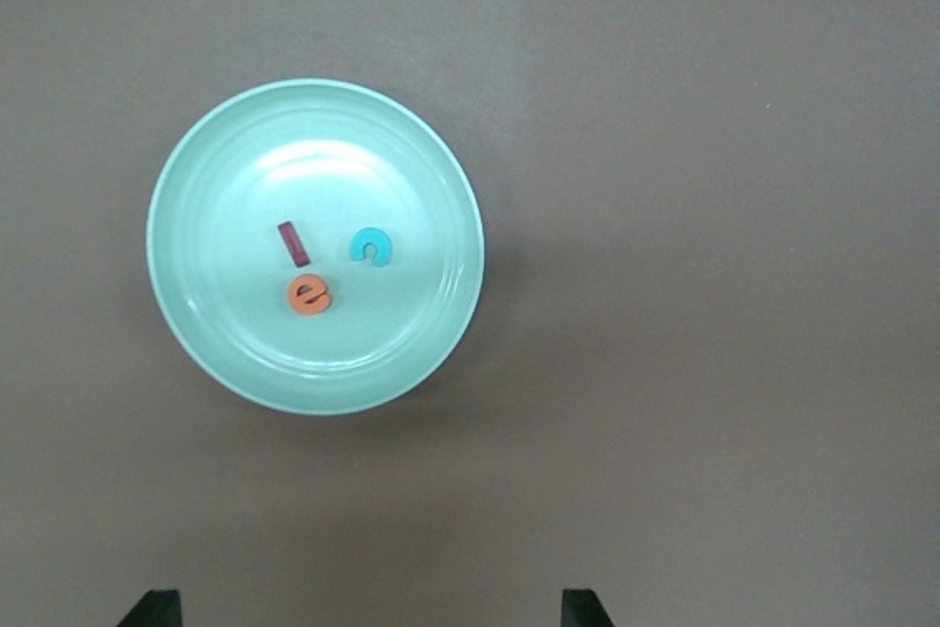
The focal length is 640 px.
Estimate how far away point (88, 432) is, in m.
0.429
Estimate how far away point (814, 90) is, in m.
0.388
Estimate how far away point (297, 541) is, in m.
0.459
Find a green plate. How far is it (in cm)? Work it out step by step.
Location: (322, 155)
Edges: (148, 247), (483, 247)
Apparent size = 483 - 148 = 335 px
Real size ≈ 19.5 cm
Depth = focal length · real size / apparent size = 640 · 19.5 / 335 = 37.3 cm
